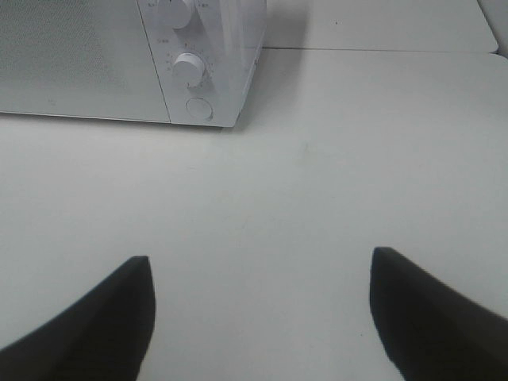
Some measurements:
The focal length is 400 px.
In this image, the round button at (x=200, y=110) sits on the gripper's left.
Along the gripper's pointing direction, the round button at (x=200, y=110) lies ahead of the fingertips by 419 mm.
